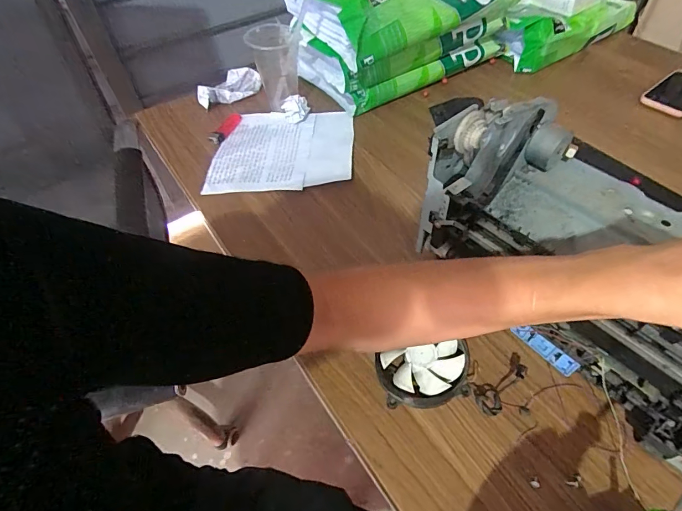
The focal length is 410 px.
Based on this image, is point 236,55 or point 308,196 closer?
point 308,196

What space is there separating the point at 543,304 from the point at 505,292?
24 millimetres

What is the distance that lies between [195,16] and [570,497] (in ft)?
4.317

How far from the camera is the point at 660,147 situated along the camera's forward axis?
629 mm

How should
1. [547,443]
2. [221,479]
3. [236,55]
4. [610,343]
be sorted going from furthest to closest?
[236,55] > [221,479] > [547,443] > [610,343]

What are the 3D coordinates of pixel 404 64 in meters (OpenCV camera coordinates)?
(0.108, -0.320, 0.673)

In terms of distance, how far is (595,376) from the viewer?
39.2 centimetres

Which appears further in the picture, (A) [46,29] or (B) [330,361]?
(A) [46,29]

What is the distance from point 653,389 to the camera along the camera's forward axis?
1.018 feet

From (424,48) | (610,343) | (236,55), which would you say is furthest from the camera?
(236,55)

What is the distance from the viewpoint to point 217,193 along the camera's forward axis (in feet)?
1.954

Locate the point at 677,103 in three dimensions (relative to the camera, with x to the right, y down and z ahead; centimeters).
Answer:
(59.0, -26.6, 67.4)

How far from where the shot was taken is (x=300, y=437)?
1.063 metres

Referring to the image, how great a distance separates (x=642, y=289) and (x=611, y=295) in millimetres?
16

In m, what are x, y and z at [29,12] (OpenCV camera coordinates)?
(-0.527, -0.413, 0.722)

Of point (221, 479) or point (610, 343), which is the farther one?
point (221, 479)

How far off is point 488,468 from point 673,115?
0.690 metres

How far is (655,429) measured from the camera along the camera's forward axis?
33.1 centimetres

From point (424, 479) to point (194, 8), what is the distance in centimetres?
124.7

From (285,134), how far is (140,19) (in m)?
0.744

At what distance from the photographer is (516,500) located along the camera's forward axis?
338mm

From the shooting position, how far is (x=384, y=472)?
0.360 meters

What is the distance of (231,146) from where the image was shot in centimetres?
66.0
